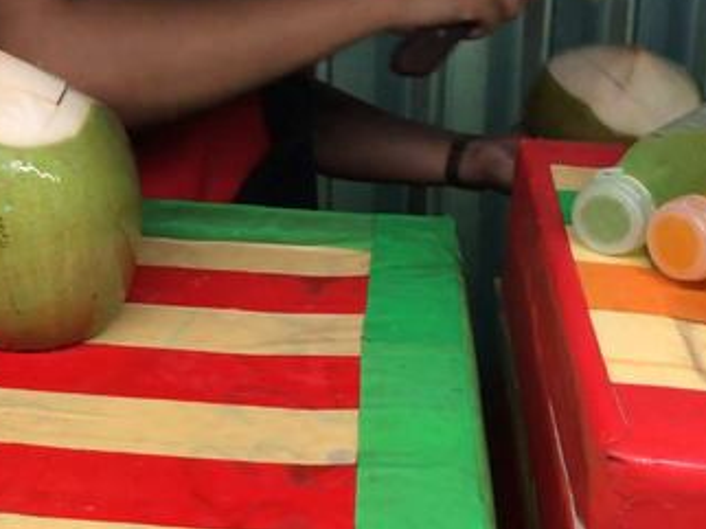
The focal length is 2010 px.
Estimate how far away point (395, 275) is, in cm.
132.6
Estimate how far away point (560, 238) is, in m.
1.21
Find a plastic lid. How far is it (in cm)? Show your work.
Pixel: (612, 211)
Endpoints: (597, 251), (625, 174)
Apparent size = sqrt((625 - 597)^2 + (251 - 174)^2) = 82 px
True size: about 4.8 cm
Distance = focal length * true size / apparent size = 2010 * 4.8 / 82 = 117.7 cm
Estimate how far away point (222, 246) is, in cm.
137.9
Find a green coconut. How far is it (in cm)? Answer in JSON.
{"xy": [7, 205], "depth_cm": 117.8}
